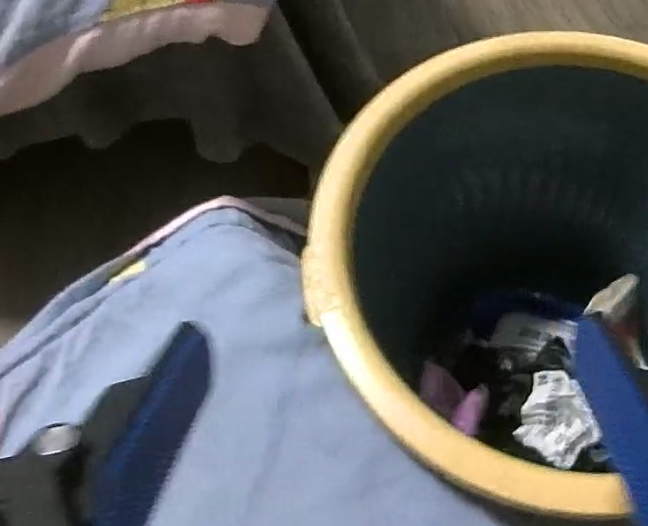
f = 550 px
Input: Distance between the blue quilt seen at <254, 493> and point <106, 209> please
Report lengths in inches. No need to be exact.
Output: About 20in
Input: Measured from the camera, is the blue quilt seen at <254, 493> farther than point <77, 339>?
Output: Nope
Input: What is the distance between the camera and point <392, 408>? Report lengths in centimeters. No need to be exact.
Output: About 19cm
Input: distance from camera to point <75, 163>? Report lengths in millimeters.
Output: About 696mm
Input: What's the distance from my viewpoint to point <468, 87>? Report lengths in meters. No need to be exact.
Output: About 0.29m
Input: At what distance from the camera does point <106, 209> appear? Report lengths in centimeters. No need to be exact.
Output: About 64cm
